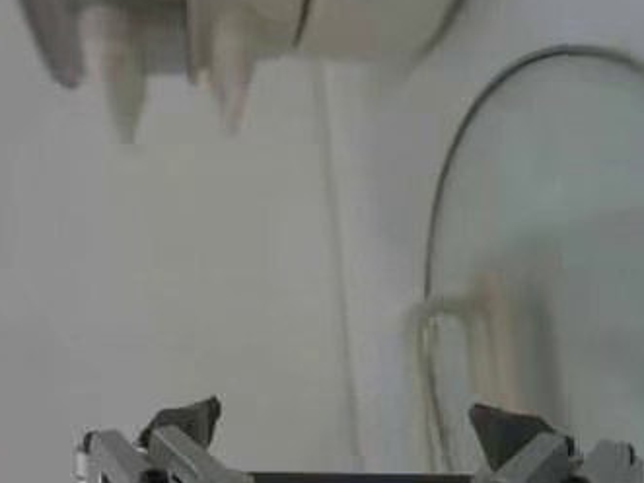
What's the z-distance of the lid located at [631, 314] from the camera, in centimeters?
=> 24.0 centimeters.
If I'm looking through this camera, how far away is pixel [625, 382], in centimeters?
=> 24.7 centimeters.
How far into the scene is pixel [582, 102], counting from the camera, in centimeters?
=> 25.5 centimeters.
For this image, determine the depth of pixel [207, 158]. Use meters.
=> 0.652 meters.
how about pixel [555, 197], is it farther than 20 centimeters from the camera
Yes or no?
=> Yes.
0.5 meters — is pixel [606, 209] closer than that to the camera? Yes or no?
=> Yes.
